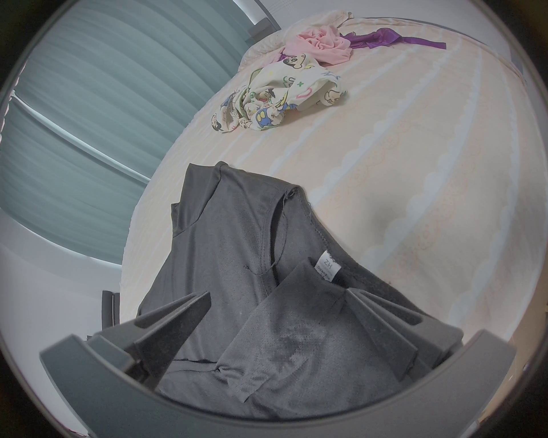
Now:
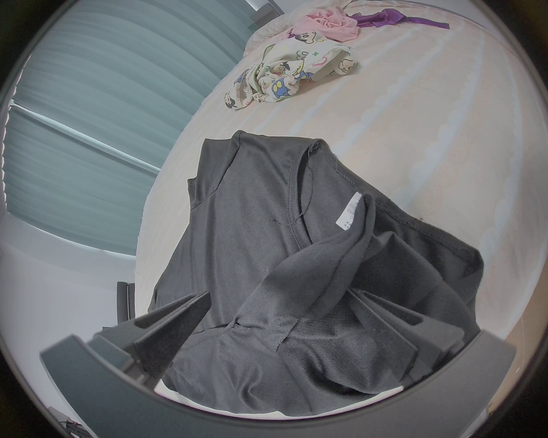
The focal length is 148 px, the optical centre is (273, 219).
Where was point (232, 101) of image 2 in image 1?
[218, 124]
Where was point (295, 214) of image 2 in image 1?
[267, 264]
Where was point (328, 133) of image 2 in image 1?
[306, 177]
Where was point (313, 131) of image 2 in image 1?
[291, 172]
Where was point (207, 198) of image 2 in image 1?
[188, 228]
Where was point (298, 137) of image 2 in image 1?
[276, 178]
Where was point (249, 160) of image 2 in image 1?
[229, 195]
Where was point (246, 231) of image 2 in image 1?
[223, 271]
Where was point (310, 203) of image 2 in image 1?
[283, 253]
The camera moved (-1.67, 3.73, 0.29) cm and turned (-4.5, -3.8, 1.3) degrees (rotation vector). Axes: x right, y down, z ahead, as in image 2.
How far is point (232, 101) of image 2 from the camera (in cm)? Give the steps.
In image 1: (218, 124)
Lens distortion: too large to triangulate
Depth ≈ 28.6 cm
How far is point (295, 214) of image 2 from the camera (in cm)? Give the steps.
In image 1: (267, 264)
Lens distortion: small
Corrected for the turn = (267, 264) rotated by (4.5, 3.8, -1.3) degrees = (278, 252)
Disparity in y = 252 − 214 = 38 px
Pixels from centre = 252 − 219 = 33 px
Depth = (focal length × move down − pixels from centre × move ahead) ÷ disparity = (148 × 3.73 − 33 × 0.29) ÷ 38 = (552.04 − 9.57) ÷ 38 = 542.47 ÷ 38 = 14.3 cm
